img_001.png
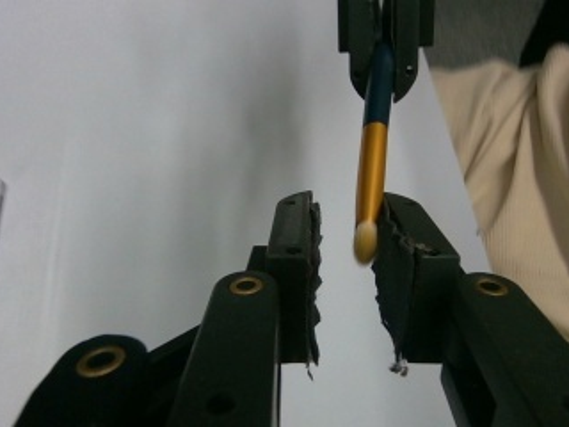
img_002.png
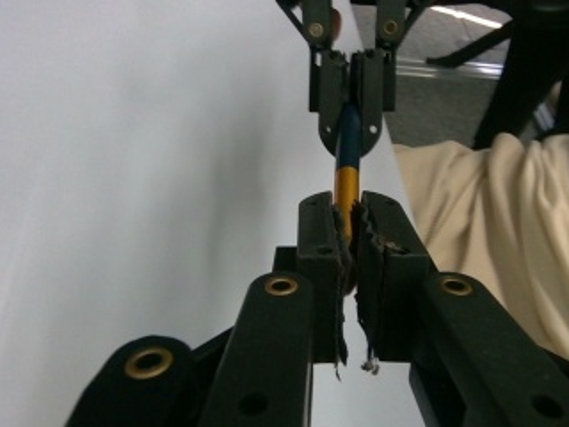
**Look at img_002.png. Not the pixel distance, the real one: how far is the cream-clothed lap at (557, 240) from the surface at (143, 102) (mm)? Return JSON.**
{"answer_mm": 344}

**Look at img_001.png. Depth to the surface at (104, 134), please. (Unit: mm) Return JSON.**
{"answer_mm": 280}

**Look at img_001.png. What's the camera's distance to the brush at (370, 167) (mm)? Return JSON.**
{"answer_mm": 94}

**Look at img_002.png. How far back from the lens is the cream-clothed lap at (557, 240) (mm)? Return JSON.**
{"answer_mm": 274}

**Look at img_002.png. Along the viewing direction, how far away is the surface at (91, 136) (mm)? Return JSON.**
{"answer_mm": 306}

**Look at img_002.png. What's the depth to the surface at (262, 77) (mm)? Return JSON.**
{"answer_mm": 355}

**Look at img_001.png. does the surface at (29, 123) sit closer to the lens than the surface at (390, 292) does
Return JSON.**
{"answer": false}

